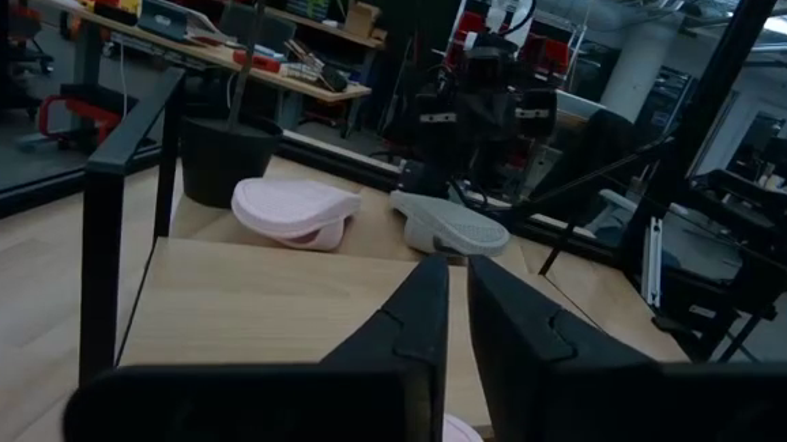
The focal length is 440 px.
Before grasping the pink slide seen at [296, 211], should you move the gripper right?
no
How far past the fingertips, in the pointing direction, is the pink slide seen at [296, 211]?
~29.4 centimetres
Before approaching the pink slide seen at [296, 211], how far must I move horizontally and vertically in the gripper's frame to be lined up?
left by 12.7 centimetres; down by 9.7 centimetres
